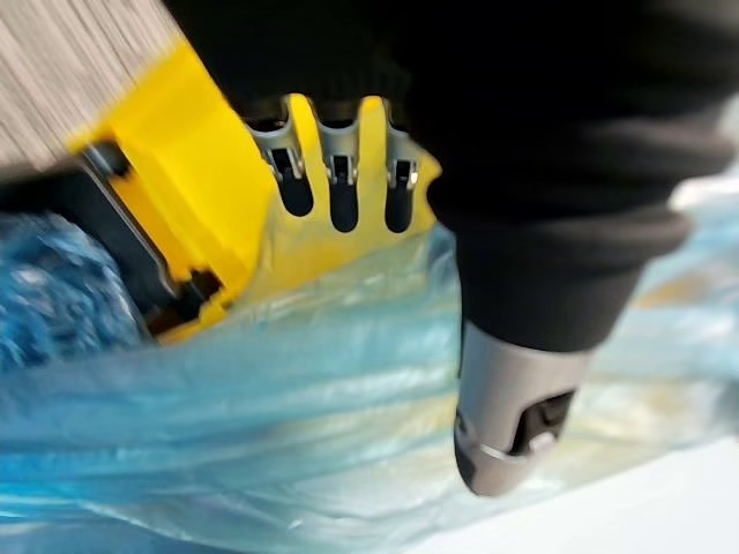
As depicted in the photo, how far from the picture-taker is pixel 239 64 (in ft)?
0.237

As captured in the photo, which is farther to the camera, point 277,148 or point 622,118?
point 277,148

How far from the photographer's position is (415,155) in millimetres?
142

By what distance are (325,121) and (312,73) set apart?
0.044 m

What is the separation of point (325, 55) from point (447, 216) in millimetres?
42

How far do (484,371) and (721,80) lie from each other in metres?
0.055

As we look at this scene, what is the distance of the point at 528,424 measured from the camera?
0.244 ft

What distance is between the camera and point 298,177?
0.152 metres

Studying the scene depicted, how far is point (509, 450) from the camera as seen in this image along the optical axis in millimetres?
80

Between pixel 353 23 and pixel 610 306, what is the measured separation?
68 millimetres

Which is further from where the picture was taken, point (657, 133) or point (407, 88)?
point (407, 88)

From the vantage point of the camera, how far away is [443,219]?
63 millimetres

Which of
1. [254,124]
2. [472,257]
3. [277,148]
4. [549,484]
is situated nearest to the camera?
[472,257]

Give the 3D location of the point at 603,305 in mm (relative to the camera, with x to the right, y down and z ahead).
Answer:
(38, 3, 61)

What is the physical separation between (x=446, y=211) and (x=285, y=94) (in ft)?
0.175

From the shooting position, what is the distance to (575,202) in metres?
0.051

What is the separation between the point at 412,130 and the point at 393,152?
8.2 cm

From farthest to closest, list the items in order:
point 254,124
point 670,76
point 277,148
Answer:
1. point 277,148
2. point 254,124
3. point 670,76

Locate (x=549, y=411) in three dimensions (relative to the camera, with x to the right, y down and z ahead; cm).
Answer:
(3.6, 2.7, 7.6)

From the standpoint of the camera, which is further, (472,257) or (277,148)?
(277,148)

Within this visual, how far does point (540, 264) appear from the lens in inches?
2.14

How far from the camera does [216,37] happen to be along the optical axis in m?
0.066

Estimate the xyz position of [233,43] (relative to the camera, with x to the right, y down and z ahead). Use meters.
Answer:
(-0.028, -0.046, 0.067)
